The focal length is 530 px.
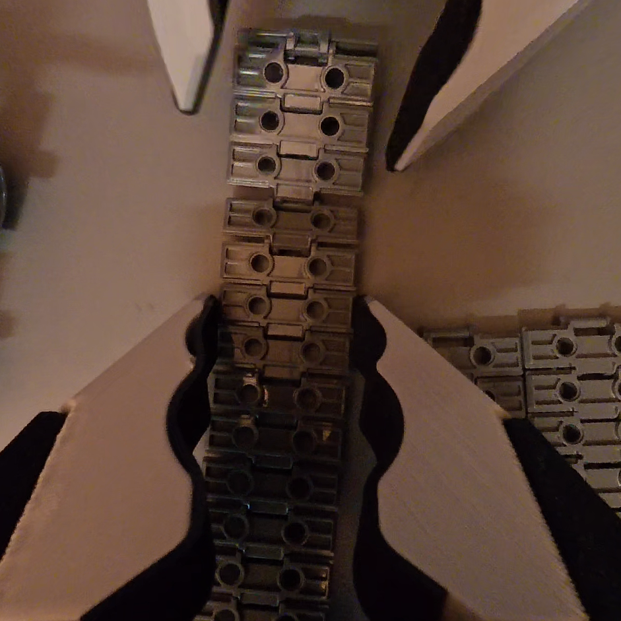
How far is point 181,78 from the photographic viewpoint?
0.388ft

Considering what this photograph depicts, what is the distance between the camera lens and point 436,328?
15.6 cm

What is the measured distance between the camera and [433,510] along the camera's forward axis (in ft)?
0.24

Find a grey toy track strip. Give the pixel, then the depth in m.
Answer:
[288,251], 0.153 m

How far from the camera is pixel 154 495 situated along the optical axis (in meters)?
0.08

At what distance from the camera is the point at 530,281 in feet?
0.52

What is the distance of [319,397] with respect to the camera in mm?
143

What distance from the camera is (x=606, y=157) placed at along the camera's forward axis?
6.53 inches
